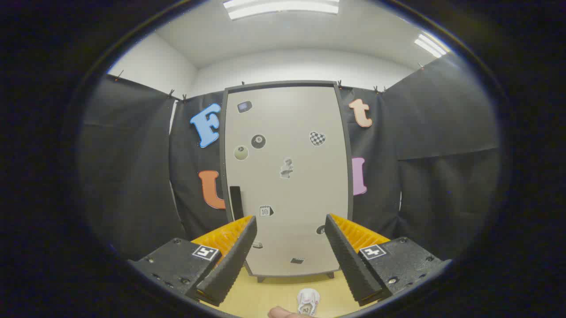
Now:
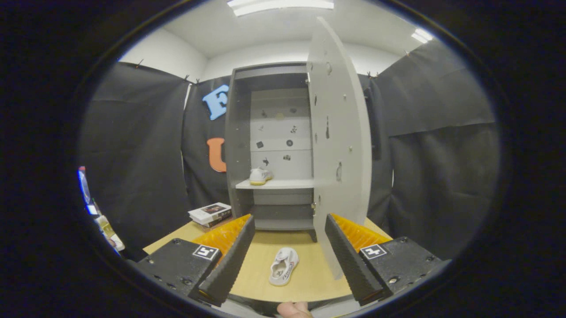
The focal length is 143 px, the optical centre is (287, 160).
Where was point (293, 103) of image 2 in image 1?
hidden
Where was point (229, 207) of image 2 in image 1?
hidden
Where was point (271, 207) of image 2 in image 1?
hidden
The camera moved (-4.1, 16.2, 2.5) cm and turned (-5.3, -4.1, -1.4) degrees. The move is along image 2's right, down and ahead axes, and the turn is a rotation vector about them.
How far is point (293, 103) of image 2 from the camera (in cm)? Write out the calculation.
In image 1: hidden, so can't triangulate
Estimated depth ≈ 79.8 cm
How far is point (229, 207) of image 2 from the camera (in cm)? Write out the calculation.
In image 1: hidden, so can't triangulate
Estimated depth ≈ 79.0 cm
